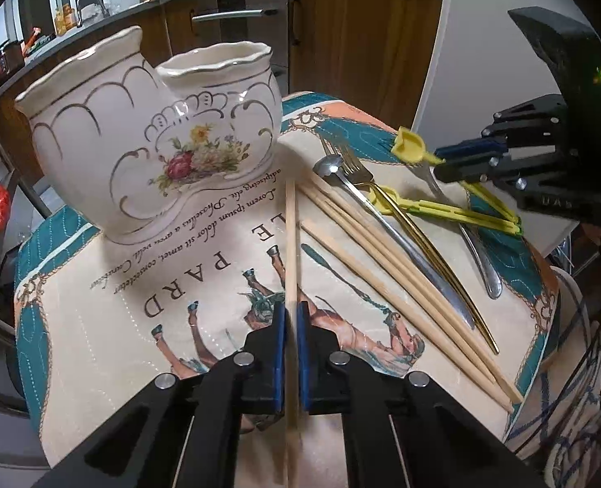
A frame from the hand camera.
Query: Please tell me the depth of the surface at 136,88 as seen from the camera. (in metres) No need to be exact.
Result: 0.09 m
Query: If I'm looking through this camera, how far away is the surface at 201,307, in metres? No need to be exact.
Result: 0.13 m
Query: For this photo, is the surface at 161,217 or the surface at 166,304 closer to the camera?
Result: the surface at 166,304
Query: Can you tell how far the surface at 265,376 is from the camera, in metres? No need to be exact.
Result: 0.07 m
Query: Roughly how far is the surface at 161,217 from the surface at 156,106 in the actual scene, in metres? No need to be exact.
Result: 0.08 m
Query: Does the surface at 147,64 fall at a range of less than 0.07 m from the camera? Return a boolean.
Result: false
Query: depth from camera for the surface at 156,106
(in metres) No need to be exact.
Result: 0.10 m
